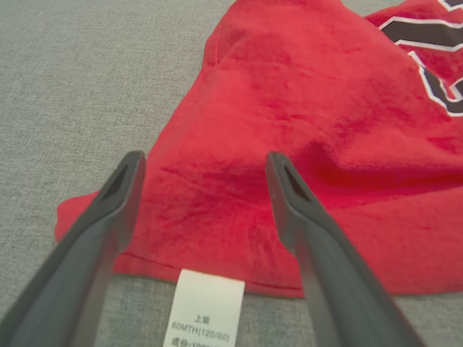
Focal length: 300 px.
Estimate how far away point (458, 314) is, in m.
0.114
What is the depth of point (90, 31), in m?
0.262
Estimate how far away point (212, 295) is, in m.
0.118
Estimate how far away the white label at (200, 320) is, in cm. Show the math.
Real span ≈ 2.6 cm
Edge pixels: (169, 314), (237, 328)
Apparent span = √((237 − 169)² + (328 − 314)²) = 69 px
Distance = focal length × real span / apparent span = 300 × 2.6 / 69 = 11.3 cm
